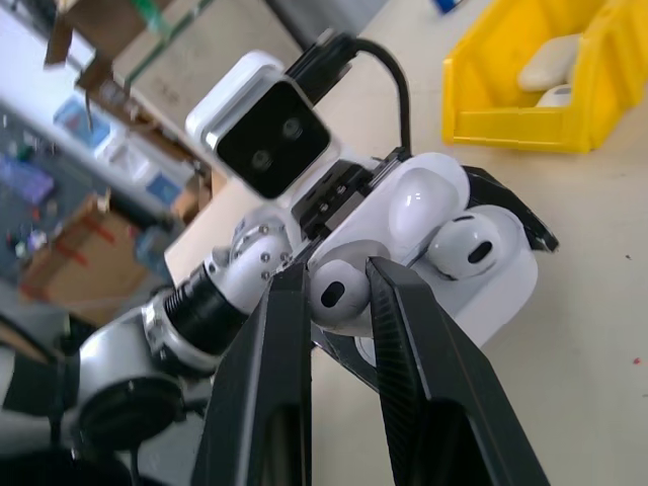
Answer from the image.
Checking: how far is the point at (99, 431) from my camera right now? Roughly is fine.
~24 cm
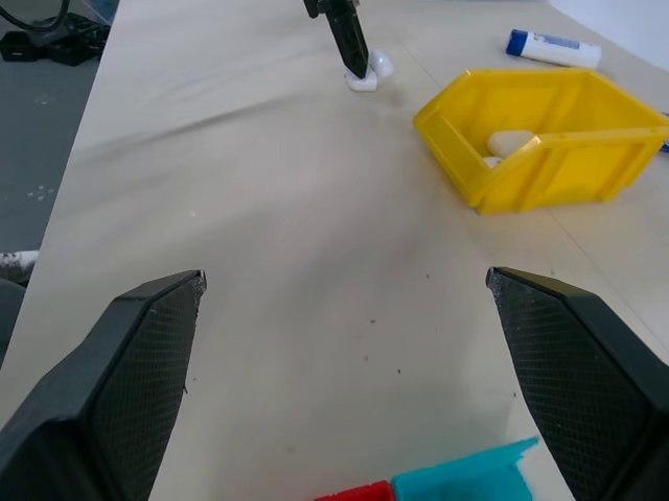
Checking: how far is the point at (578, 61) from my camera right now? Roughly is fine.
~58 cm
